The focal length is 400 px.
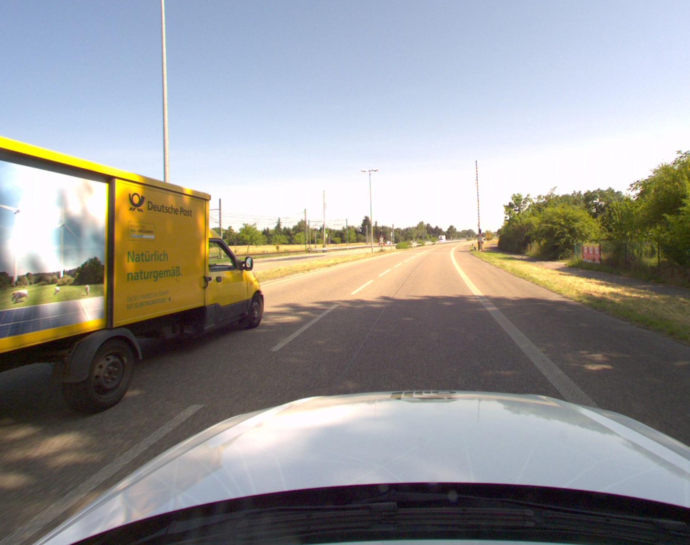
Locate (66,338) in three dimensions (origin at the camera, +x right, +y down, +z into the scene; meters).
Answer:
(-2.19, 0.51, 3.81)

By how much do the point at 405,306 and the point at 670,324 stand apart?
203 inches

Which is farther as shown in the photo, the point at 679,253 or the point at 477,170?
the point at 477,170

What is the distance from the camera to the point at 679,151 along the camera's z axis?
19054 millimetres

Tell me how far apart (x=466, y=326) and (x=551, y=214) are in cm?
3095

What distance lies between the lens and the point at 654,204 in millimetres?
15984

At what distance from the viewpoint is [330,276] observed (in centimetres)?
1807

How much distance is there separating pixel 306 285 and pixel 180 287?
9.03 meters

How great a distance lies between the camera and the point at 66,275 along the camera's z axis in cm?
376

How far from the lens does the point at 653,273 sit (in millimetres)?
16061

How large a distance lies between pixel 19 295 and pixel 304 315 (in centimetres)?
556

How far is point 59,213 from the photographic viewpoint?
3.66 metres

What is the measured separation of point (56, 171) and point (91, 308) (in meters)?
1.17

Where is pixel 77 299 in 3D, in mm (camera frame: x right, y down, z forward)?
(-2176, 199, 3891)

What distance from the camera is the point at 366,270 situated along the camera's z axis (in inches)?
816

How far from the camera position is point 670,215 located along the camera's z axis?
56.0ft

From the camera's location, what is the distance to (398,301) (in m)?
9.91

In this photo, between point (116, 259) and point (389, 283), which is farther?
point (389, 283)

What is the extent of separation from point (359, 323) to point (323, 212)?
2325 inches

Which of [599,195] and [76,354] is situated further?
[599,195]

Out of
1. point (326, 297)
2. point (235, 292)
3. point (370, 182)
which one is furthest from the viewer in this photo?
point (370, 182)

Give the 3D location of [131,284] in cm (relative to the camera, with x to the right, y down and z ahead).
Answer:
(-205, 10, 452)

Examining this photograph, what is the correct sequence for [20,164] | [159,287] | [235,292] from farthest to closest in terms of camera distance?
[235,292], [159,287], [20,164]
